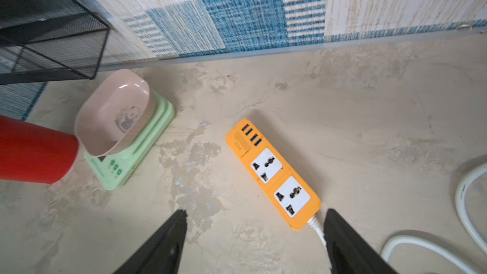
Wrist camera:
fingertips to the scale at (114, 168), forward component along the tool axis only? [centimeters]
approximately 20.3 centimeters
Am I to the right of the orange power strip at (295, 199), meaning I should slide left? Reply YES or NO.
NO
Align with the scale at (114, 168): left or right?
left
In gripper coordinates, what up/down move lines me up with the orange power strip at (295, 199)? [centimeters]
10.0 centimeters down
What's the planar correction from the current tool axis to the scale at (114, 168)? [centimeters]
27.0 centimeters left; 14.3 centimeters down
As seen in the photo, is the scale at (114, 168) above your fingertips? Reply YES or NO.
YES
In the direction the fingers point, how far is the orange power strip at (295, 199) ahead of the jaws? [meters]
approximately 0.102 meters
